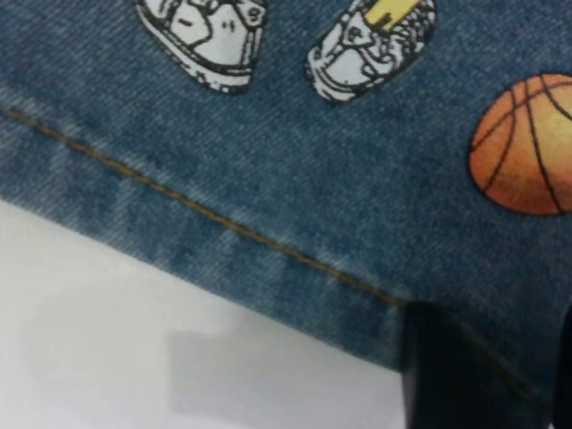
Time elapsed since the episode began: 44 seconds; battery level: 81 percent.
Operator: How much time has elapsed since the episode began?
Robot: 44 seconds.
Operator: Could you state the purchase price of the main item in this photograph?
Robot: The purchase price cannot be determined from the photograph.
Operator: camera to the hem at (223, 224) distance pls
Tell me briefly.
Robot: 10.8 centimetres from the camera.
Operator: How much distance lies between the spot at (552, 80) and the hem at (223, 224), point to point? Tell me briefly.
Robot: Best guess: 6.7 centimetres.
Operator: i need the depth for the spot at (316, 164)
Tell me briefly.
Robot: I'd say 10.6 centimetres.
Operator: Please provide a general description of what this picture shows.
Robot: The picture shows a close view of blue denim fabric with an orange-stitched hem and printed images of white shoes and a basketball, lying on a white surface, with dark shapes at the lower right.
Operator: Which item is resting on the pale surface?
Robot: A piece of blue denim is resting on the white surface.
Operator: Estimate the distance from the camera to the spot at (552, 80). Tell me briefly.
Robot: I'd estimate 10.1 centimetres.
